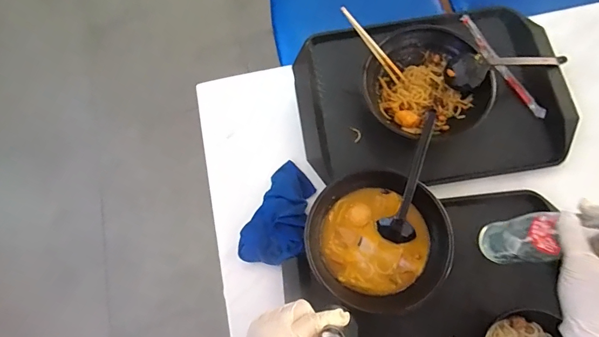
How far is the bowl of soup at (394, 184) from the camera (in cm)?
55.6
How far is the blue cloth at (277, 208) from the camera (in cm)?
58.7
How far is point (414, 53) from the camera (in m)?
0.580
